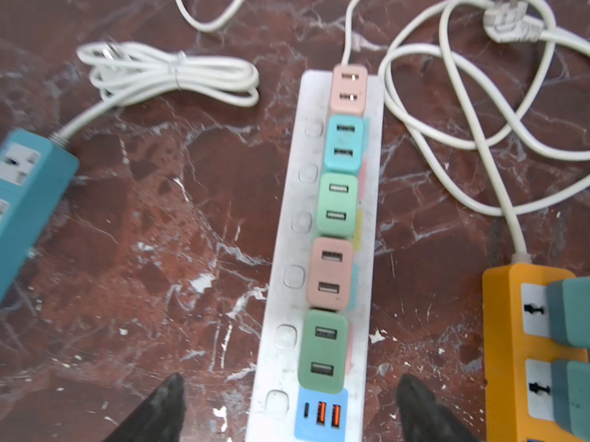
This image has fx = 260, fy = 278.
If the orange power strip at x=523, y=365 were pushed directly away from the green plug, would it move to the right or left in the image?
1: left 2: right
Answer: 2
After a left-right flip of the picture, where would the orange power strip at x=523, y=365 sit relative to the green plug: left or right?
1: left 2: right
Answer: 1
